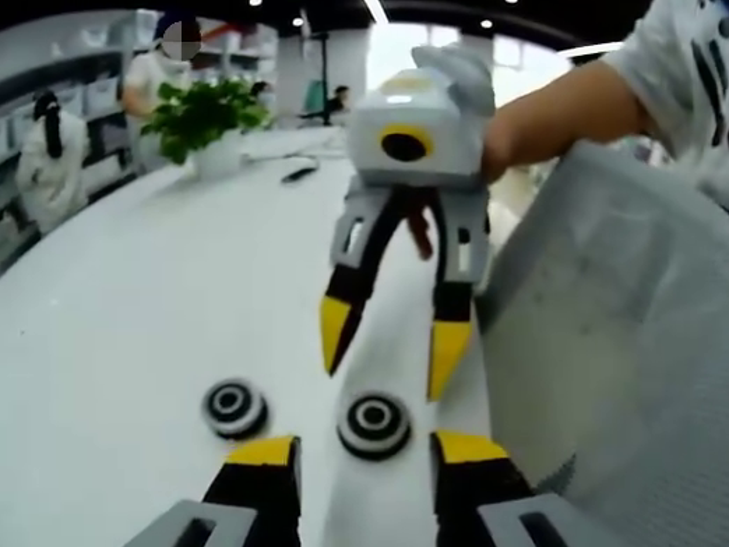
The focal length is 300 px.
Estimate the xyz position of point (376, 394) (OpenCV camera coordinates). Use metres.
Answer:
(0.007, 0.073, 0.170)

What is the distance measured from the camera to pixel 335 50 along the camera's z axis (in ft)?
13.32

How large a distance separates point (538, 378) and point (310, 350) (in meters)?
0.18

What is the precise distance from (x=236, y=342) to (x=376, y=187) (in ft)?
0.54

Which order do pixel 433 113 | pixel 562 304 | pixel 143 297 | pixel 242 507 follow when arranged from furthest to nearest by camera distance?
pixel 143 297 → pixel 562 304 → pixel 433 113 → pixel 242 507

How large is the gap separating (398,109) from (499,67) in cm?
555.8

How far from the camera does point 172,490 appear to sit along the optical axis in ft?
0.38

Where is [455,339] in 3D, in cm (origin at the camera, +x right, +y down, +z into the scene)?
(5.1, 3.6, 15.5)

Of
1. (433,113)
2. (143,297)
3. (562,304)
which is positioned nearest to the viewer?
(433,113)

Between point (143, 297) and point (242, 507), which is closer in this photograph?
point (242, 507)

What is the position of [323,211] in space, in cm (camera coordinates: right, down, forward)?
(-6.5, -9.9, 46.1)

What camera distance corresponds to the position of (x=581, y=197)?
0.20m

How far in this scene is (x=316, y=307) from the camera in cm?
26.5

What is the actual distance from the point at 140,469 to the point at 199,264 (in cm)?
26.1

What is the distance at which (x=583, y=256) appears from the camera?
191 mm

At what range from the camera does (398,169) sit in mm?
160

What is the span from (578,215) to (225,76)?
149.30 inches

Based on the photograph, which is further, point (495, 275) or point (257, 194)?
point (257, 194)

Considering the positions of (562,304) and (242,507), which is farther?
(562,304)

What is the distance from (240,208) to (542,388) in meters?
0.52

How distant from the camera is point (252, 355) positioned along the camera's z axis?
0.21m

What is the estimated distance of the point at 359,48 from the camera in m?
4.01

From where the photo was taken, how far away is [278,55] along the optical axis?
388.9cm
